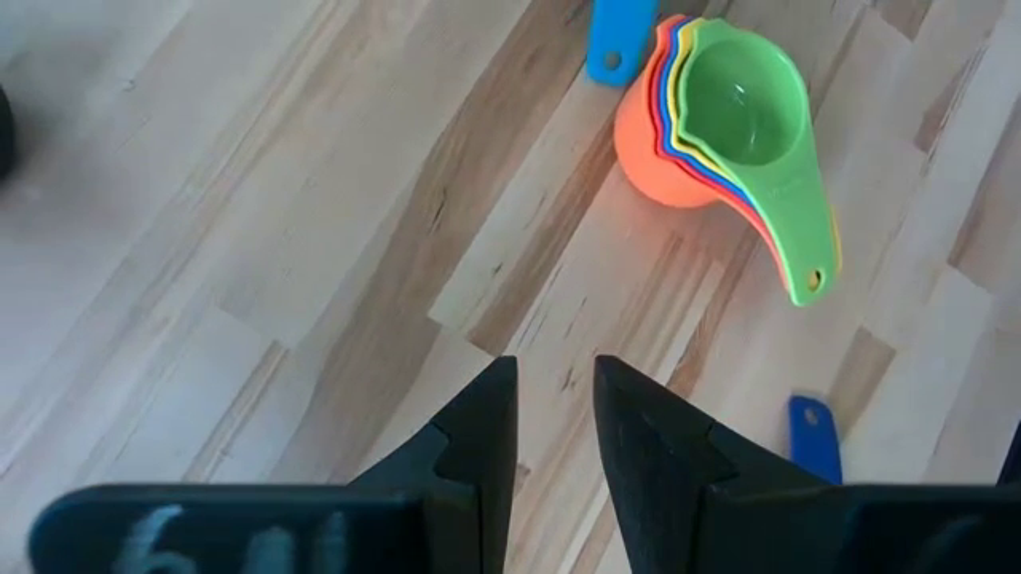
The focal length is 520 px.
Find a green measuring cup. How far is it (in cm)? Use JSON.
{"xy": [742, 94], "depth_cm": 25.9}
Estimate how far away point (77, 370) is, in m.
0.23
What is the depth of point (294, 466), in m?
0.24
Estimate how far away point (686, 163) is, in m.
0.24
